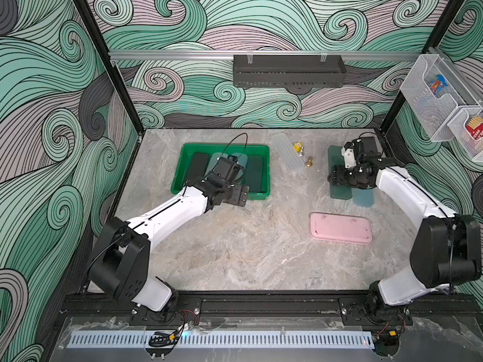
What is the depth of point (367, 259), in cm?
84.9
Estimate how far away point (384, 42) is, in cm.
94.9
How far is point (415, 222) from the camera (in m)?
0.508
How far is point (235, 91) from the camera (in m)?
1.126
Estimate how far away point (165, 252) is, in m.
0.864
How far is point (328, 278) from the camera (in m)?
0.813
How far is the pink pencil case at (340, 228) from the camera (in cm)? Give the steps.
Edges: (309, 225), (371, 231)
True size: about 21.2 cm
Size in the image = sqrt((371 - 309)^2 + (231 - 225)^2) = 62 px
Focal length: about 260 px
Depth = focal length * true size / size in the image = 260 * 21.2 / 62 = 88.9 cm
